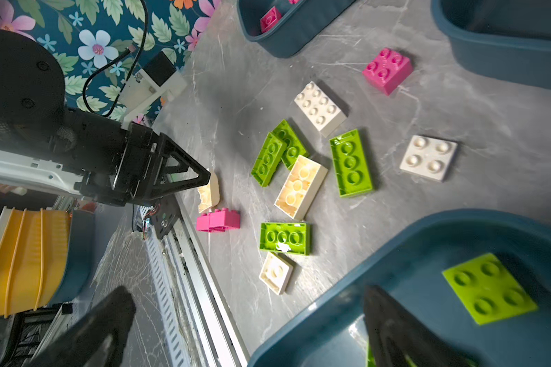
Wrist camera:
**Question:** Suppose a tracker confused the two and placed the magenta square at [388, 70] at the square green brick at [494, 298]'s location. In the image, is its error toward the left or right?
**Answer:** Right.

**Question:** Which direction, left or right, would a camera pan that heads toward the magenta square at [388, 70]?
**Answer:** Right.

**Question:** If the only one of the magenta square at [388, 70] and the square green brick at [494, 298] left unmoved is the one nearest the lens, is the magenta square at [388, 70] left unmoved?
**Answer:** No.

**Question:** Tapping the square green brick at [494, 298] on its left edge sends it which way, away from the centre or toward the centre of the image?
**Answer:** Away from the centre.

